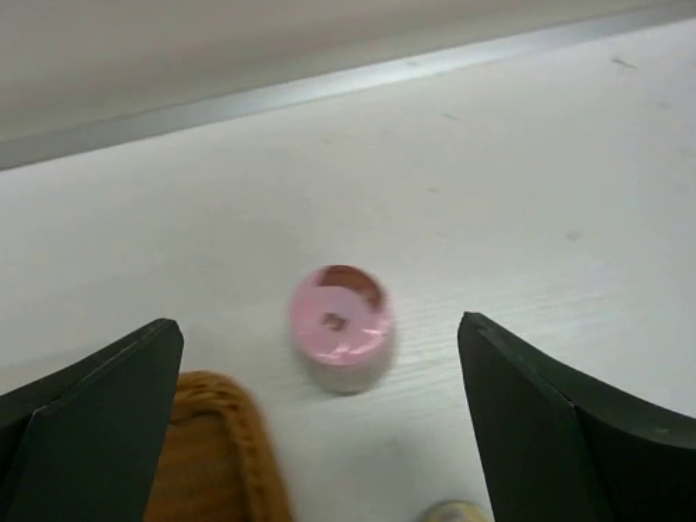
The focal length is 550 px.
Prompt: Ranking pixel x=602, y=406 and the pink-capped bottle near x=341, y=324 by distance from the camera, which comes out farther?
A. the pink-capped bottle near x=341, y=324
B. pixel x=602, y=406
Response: A

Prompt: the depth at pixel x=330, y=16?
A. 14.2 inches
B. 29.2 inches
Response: A

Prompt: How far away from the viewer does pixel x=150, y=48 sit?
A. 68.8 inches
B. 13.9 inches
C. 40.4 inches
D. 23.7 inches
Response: B

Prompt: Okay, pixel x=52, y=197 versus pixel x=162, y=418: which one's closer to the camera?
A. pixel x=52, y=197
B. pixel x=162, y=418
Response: B

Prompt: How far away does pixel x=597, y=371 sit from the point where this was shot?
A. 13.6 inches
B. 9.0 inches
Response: A

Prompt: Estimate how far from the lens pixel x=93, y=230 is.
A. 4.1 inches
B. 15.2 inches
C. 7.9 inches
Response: B

